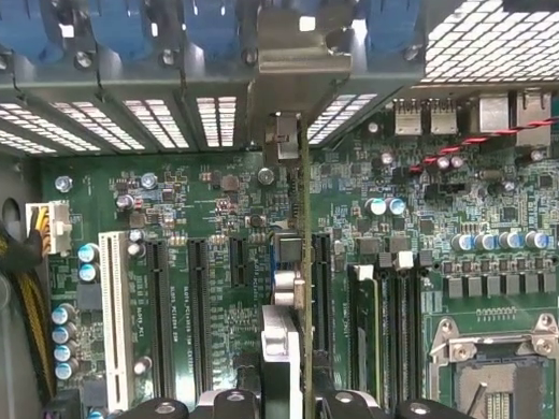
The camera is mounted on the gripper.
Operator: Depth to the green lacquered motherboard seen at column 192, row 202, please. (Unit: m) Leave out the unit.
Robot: 0.212
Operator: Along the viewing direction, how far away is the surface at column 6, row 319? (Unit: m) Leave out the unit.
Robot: 0.175
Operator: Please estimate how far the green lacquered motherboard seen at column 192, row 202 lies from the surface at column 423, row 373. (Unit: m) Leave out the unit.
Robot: 0.150
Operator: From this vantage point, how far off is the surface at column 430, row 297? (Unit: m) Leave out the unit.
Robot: 0.225
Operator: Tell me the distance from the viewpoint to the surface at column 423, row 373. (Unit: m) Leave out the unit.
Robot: 0.223
